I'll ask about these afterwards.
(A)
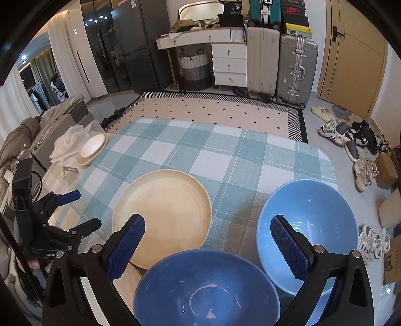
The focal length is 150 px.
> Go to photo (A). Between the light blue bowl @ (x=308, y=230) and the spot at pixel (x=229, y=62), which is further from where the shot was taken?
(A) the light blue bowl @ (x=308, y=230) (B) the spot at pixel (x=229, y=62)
(B)
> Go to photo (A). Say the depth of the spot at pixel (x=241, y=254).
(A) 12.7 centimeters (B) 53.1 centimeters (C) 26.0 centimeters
(C)
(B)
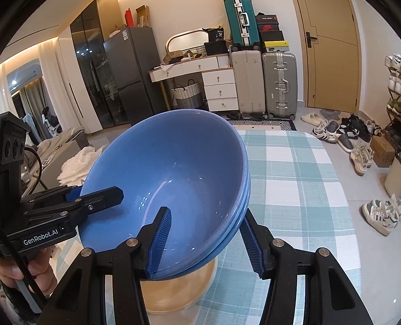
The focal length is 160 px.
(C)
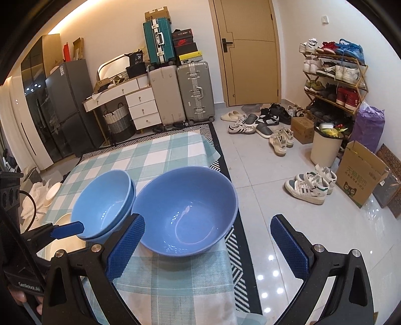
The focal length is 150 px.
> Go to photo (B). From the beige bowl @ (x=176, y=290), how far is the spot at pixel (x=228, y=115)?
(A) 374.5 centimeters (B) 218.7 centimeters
(B)
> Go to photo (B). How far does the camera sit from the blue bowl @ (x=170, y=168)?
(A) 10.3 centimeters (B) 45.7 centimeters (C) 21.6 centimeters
(C)
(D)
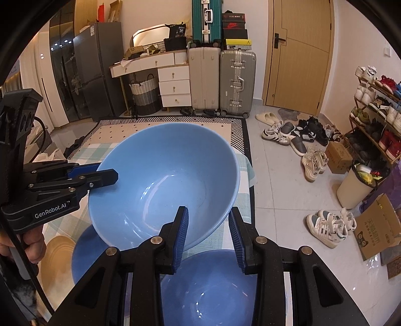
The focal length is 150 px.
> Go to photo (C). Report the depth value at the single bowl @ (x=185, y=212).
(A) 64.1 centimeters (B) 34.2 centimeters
(B)
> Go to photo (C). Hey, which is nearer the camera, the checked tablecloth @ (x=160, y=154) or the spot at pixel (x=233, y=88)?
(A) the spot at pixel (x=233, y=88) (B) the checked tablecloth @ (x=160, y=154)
(B)
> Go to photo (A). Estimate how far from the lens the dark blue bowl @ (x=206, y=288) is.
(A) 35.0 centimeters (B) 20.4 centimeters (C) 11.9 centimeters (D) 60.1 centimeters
(B)
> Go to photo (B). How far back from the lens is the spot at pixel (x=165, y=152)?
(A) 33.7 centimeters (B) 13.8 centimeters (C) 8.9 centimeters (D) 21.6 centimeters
(D)
